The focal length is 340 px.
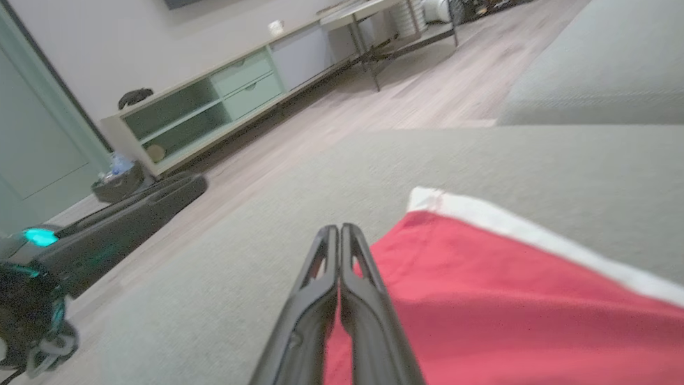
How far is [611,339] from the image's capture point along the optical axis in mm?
121

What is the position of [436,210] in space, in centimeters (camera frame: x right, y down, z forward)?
(5.2, 1.0, 19.1)

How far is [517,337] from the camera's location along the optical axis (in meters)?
0.128

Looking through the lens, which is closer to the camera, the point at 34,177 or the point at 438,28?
the point at 34,177

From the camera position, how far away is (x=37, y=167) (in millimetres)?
2084

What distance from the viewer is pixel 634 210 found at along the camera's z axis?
0.215 meters

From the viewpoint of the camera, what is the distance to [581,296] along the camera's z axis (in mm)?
133

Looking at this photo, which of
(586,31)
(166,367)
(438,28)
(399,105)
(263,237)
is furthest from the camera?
(438,28)

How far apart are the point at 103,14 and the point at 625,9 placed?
7.806 feet

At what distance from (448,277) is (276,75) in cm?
235.6

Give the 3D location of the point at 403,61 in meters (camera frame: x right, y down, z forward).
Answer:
(0.448, -0.957, 2.571)

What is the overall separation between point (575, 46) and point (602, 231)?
49.6 centimetres

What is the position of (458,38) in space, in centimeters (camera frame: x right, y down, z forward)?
(85.0, -112.9, 256.9)

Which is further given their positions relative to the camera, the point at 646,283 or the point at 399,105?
the point at 399,105

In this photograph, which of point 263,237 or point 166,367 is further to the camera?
point 263,237

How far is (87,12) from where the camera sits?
1.882m

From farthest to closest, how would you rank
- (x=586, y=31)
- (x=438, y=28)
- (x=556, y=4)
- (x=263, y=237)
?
(x=438, y=28) → (x=556, y=4) → (x=586, y=31) → (x=263, y=237)

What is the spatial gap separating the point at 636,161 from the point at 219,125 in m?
2.251

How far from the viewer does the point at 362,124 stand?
1.749 meters

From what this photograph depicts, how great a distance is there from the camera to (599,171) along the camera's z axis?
0.265 meters

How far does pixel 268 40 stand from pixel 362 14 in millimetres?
626

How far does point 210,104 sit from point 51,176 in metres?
1.149

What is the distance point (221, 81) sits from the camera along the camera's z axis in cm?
209.4
